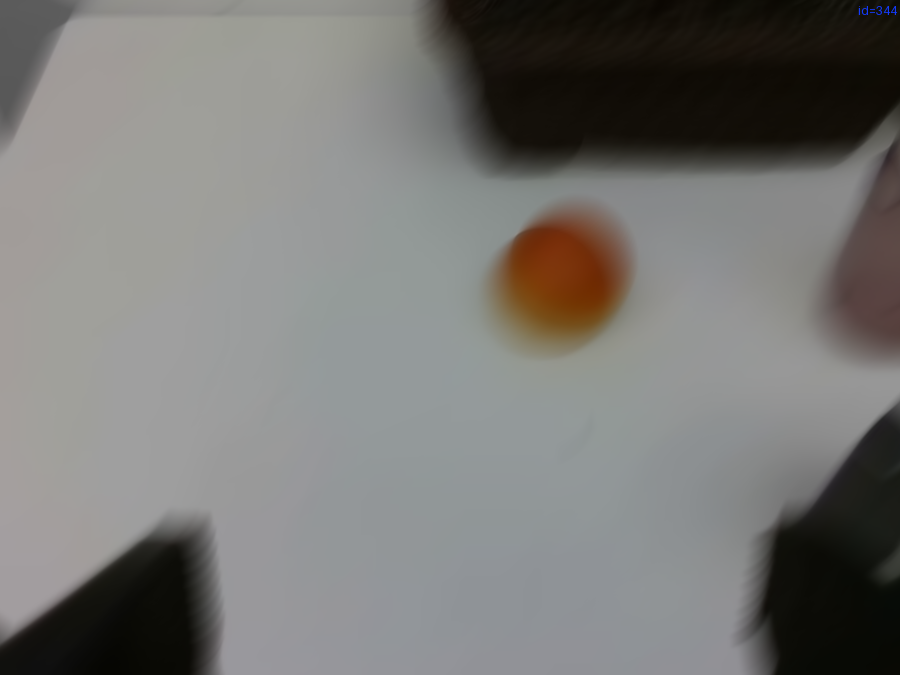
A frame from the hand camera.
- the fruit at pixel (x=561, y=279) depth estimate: 42.4 centimetres
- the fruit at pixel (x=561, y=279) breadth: 6.4 centimetres
